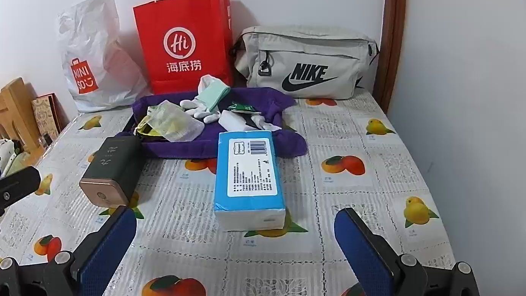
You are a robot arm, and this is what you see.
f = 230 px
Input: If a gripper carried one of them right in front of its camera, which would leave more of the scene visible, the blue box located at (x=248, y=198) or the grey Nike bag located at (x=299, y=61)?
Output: the blue box
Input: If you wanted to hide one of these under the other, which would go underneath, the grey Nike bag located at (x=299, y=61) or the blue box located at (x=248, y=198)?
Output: the blue box
